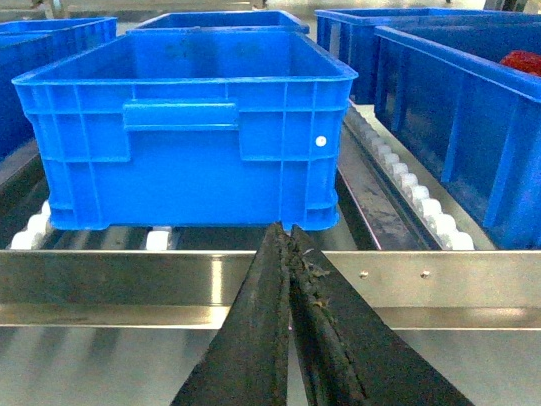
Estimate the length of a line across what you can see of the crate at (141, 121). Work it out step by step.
True size ≈ 28.9 cm
Endpoints: (29, 121), (342, 121)
Apparent size = 342 - 29 = 313 px
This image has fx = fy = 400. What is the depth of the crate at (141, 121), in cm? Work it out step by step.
Distance = focal length · true size / apparent size = 400 · 28.9 / 313 = 36.9 cm
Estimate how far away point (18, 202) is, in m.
0.54
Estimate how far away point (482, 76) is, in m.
0.39
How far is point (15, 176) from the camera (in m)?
0.53
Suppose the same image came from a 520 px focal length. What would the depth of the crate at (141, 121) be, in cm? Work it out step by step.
Distance = focal length · true size / apparent size = 520 · 28.9 / 313 = 48.0 cm
